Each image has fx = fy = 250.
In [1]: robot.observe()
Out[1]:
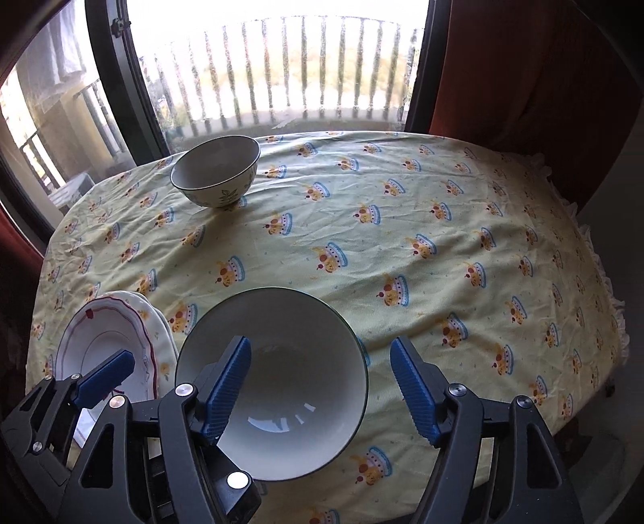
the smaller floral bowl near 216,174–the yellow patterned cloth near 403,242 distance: 0.278 m
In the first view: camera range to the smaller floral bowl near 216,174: 0.320 m
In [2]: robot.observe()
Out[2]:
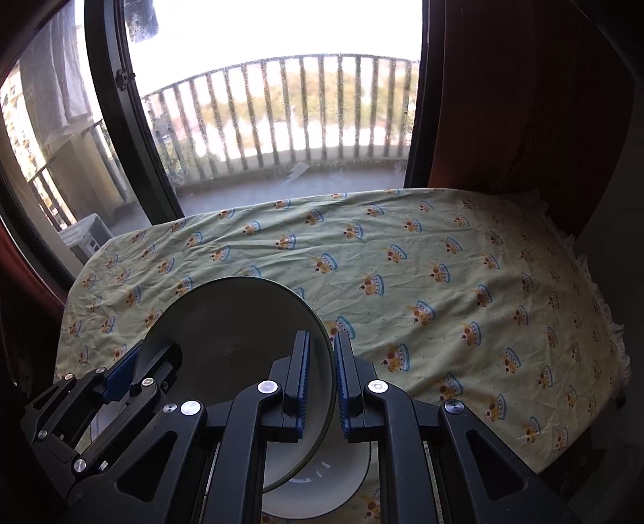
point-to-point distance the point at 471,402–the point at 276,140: 0.689 m
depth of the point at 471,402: 0.242 m
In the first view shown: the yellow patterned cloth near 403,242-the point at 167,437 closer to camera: the point at 167,437
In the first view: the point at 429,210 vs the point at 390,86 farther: the point at 390,86
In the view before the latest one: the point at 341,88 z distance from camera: 0.509 m
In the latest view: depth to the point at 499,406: 0.230 m
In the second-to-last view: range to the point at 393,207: 0.331 m
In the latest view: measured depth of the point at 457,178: 0.509 m
